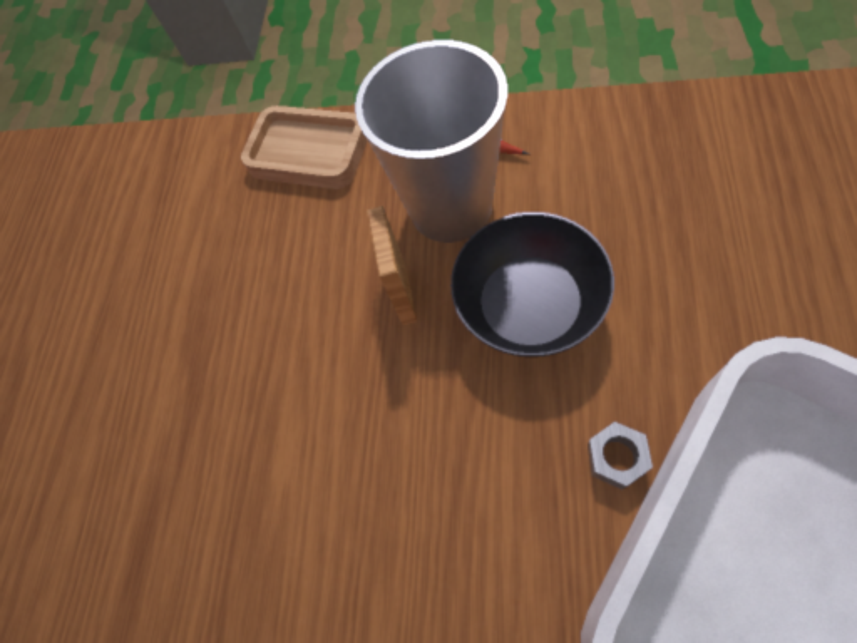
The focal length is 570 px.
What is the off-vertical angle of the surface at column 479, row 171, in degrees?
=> 7 degrees
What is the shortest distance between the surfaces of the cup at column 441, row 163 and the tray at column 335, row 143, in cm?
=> 4.3 cm
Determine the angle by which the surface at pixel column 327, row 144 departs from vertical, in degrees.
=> 90 degrees
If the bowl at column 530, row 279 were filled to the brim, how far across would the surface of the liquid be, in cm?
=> 8.0 cm
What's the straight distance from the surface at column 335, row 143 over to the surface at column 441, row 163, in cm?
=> 14.4 cm
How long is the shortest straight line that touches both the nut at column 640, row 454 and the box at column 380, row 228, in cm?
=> 11.2 cm
